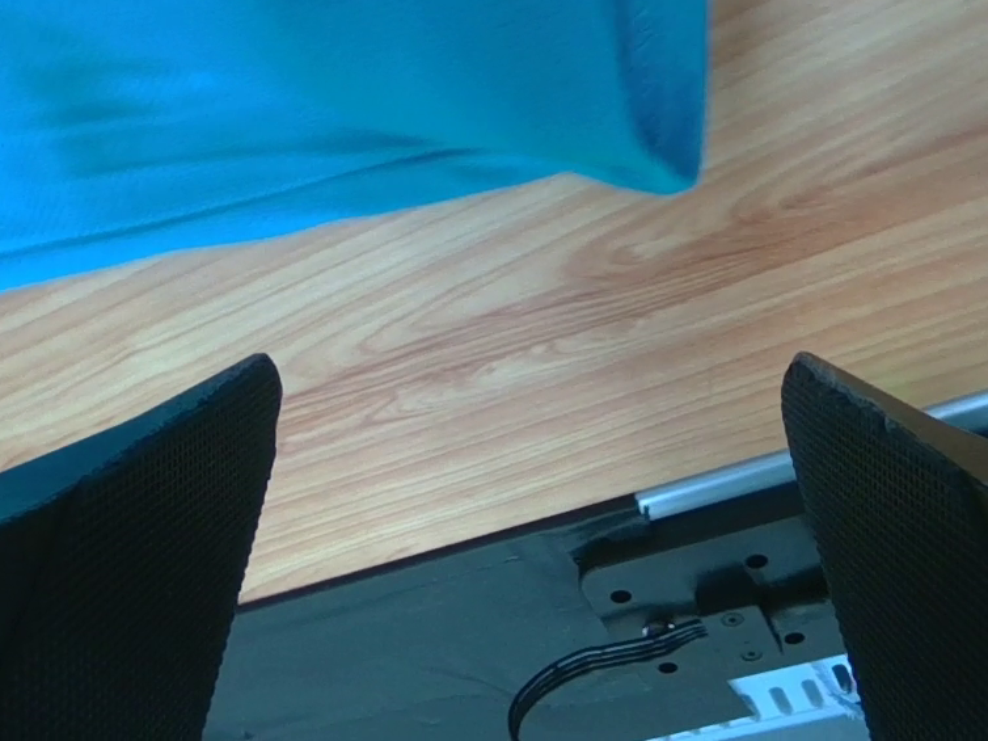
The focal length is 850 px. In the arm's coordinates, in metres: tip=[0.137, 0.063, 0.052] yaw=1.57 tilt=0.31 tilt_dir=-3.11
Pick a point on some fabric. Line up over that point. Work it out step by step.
Fabric: at (127, 28)
Spot straight below the gripper: (540, 235)
Offset right in the image ≈ -0.078 m
Offset up in the image ≈ 0.048 m
Image right, in the arm's axes = (cos(yaw), sin(yaw)) = (cos(1.57), sin(1.57)) = (0.001, 1.000)
Image up, in the arm's axes = (-sin(yaw), cos(yaw)) = (-1.000, 0.001)
Move = offset right × image right + offset up × image up = -0.078 × (0.001, 1.000) + 0.048 × (-1.000, 0.001) = (-0.048, -0.078) m
Target = tip + move = (0.137, 0.063) + (-0.048, -0.078) = (0.089, -0.015) m
Distance to move = √((-0.048)² + (-0.078)²) = 0.092 m
Already lined up (within 0.02 m)? 0.092 ≥ 0.02, so no
